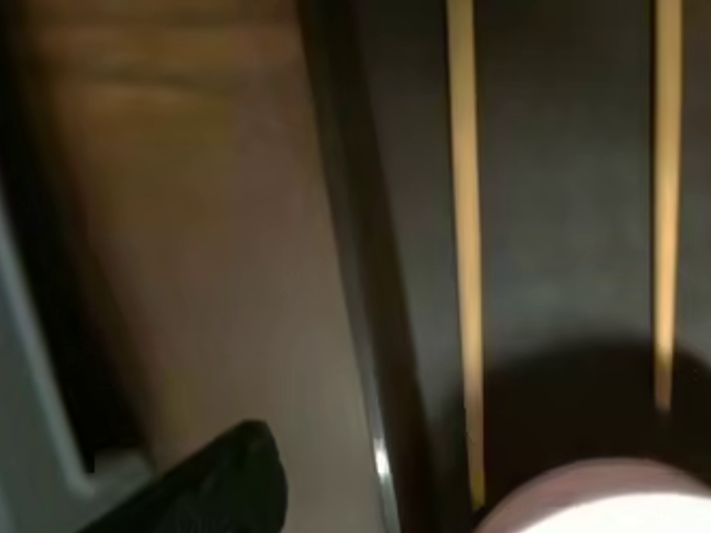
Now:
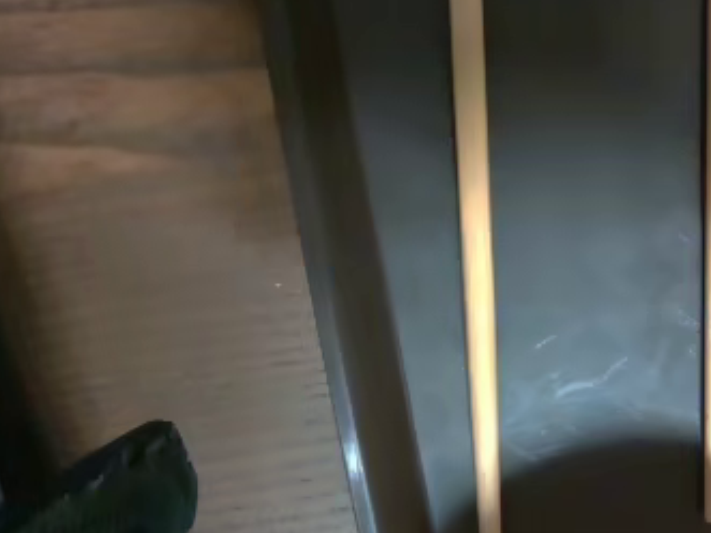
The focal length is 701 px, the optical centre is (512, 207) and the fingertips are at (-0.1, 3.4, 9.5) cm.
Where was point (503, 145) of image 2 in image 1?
[489, 98]
